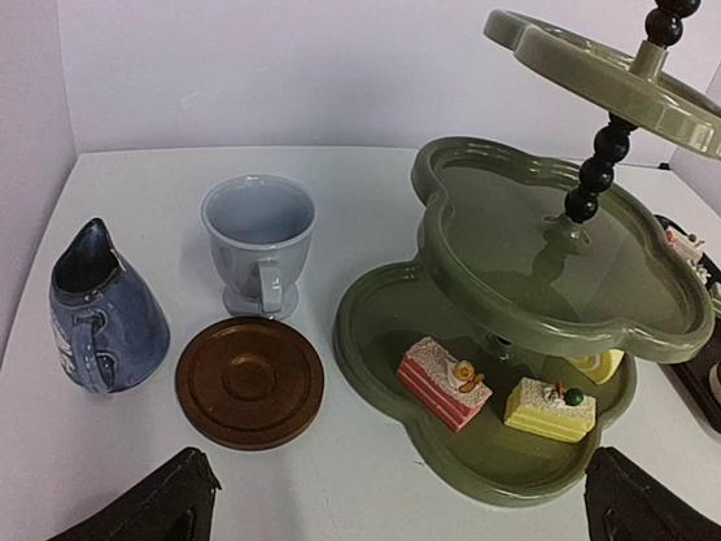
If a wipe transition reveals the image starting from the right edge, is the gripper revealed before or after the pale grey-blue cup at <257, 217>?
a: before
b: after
a: before
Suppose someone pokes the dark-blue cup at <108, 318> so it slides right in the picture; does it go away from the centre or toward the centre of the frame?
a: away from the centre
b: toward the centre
b: toward the centre
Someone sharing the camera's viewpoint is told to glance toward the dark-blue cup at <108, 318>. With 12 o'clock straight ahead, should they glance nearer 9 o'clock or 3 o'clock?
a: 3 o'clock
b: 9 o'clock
b: 9 o'clock
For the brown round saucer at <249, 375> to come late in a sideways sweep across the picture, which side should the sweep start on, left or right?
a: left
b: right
b: right
